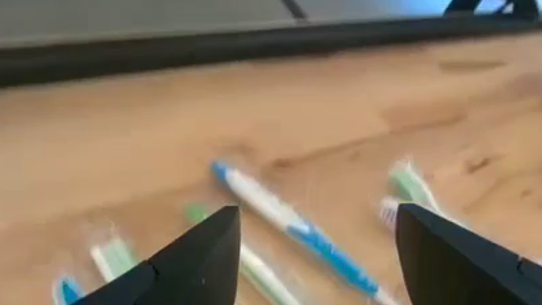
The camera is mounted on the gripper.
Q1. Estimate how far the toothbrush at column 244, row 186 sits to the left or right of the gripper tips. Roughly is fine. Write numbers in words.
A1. Left by three centimetres

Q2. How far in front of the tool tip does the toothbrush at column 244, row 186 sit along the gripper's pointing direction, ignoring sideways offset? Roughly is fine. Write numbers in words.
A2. Fourteen centimetres

